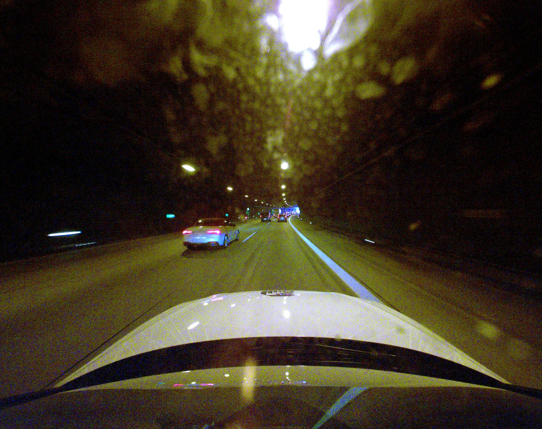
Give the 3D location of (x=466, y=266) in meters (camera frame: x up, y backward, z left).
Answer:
(-1.31, -5.11, -4.84)

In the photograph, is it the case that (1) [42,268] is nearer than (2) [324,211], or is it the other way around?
(1) [42,268]

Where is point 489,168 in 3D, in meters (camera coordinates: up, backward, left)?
(1.08, -5.00, -5.29)

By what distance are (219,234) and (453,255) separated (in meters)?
8.03

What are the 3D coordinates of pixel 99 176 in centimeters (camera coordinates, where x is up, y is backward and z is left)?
(225, -1245, 1074)

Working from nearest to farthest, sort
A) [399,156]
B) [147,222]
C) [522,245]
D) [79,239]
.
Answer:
1. [522,245]
2. [399,156]
3. [79,239]
4. [147,222]

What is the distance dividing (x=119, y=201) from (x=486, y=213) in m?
18.3

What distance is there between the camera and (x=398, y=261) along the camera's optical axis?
20.6ft

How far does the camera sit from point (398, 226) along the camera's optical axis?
895 centimetres

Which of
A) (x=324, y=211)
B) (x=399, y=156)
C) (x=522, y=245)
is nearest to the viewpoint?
(x=522, y=245)

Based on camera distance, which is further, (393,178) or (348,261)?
(393,178)

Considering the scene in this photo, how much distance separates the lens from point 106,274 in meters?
5.32

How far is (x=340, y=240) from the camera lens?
1141 cm

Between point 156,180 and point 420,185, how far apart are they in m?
18.5

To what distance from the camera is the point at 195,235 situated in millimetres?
7662

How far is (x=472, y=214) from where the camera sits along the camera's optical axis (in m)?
5.49

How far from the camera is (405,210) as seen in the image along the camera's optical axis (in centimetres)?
841

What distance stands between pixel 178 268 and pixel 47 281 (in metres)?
2.86

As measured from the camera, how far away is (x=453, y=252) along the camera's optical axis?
6184mm

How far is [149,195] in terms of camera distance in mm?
17065

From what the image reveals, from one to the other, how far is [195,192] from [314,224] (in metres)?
15.9

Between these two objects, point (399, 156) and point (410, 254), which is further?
point (399, 156)

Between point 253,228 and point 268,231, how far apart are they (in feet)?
16.6
